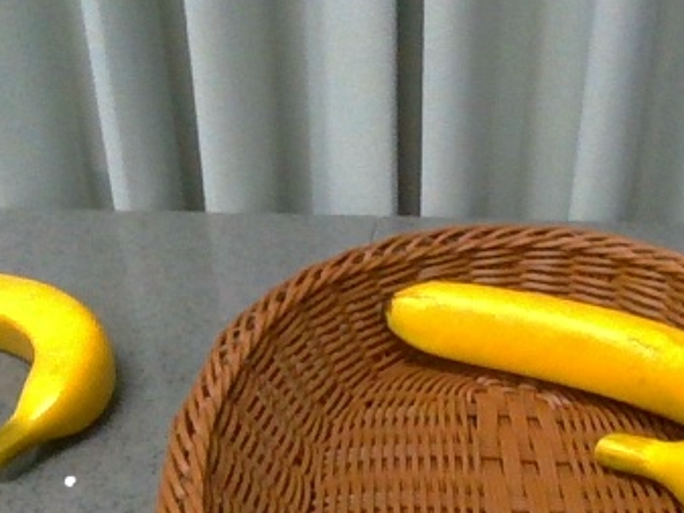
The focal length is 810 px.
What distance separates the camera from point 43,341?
1.323 feet

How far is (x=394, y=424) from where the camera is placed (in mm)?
362

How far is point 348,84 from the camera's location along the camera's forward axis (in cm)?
61.7

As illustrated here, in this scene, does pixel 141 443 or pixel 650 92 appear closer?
pixel 141 443

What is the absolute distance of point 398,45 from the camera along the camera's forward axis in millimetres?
613

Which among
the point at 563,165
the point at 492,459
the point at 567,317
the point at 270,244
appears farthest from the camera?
the point at 563,165

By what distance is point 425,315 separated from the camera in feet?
1.275

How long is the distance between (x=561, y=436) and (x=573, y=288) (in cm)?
9.2

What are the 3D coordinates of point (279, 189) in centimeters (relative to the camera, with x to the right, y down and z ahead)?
(-5.1, -5.3, 67.7)

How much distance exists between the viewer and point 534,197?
0.664m

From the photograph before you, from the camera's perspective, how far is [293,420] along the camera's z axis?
0.342 meters

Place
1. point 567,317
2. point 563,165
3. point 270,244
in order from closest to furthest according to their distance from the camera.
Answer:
point 567,317
point 270,244
point 563,165

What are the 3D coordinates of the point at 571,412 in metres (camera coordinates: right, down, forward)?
(0.106, 0.072, 0.365)

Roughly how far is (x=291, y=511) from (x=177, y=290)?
0.832ft

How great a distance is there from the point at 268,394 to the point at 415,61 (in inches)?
14.11

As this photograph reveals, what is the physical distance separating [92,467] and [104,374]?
0.051m

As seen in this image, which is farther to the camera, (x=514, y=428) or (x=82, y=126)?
(x=82, y=126)

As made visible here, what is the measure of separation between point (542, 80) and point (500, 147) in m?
0.059

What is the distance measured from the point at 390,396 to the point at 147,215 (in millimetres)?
336

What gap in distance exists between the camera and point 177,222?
637 millimetres

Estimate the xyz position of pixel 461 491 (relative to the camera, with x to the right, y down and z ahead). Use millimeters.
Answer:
(49, 96, 319)

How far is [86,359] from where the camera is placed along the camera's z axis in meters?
0.390

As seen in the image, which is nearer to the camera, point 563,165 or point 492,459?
point 492,459
